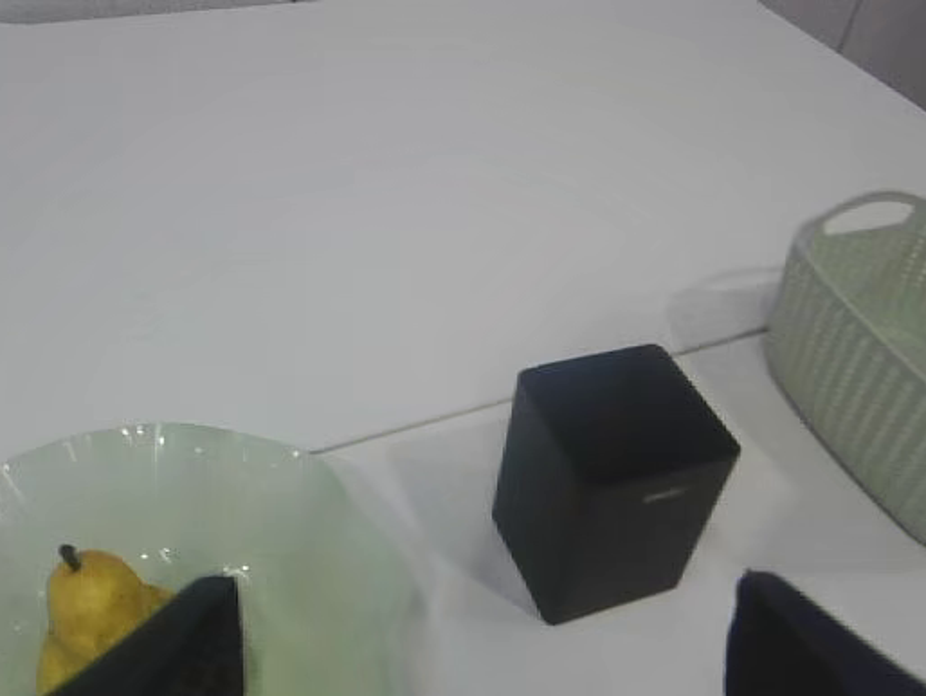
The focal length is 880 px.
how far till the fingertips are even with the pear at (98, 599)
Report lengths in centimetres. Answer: 16.6 centimetres
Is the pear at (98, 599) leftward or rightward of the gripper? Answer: left
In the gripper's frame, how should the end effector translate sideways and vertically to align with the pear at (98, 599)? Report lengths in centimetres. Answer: left: 13.4 centimetres / down: 10.4 centimetres
